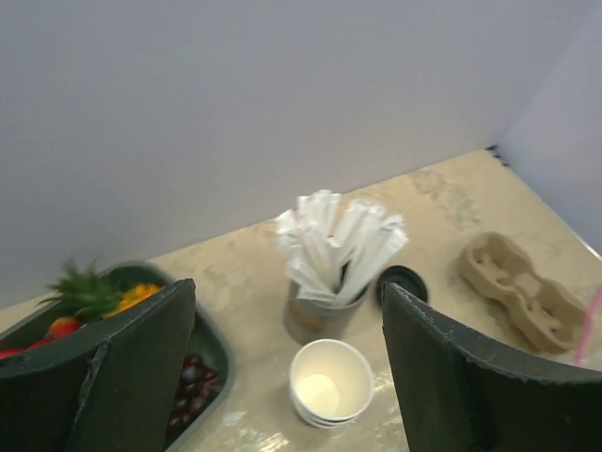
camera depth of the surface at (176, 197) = 0.53 m
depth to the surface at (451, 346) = 0.08 m
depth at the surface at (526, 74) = 0.73 m
